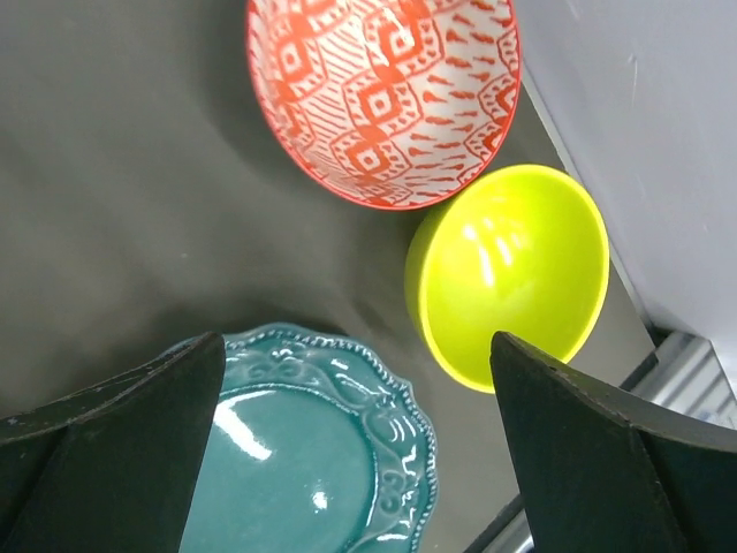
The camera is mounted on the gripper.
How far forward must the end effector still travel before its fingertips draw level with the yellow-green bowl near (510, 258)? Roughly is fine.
0.10 m
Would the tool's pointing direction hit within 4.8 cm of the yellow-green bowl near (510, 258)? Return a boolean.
False
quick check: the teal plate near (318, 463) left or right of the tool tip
Left
